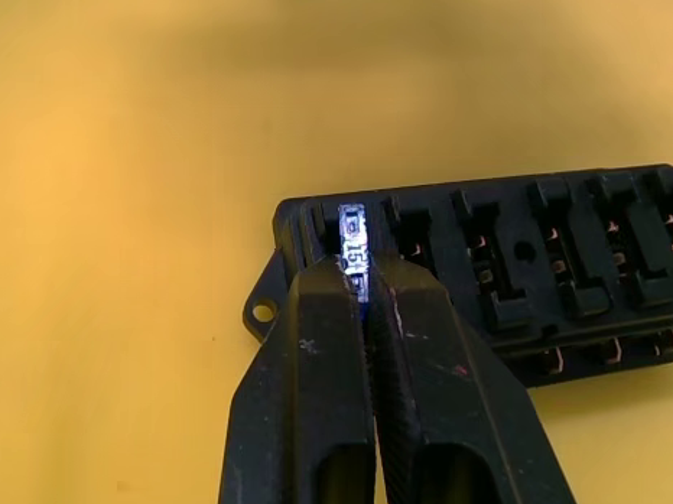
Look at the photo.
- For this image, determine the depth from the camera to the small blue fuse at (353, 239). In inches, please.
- Approx. 4.0 inches.
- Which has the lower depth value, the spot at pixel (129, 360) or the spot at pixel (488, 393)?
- The spot at pixel (488, 393).
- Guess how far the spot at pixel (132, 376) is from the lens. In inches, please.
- Approx. 4.6 inches.
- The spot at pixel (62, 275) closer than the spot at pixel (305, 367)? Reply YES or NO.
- NO.
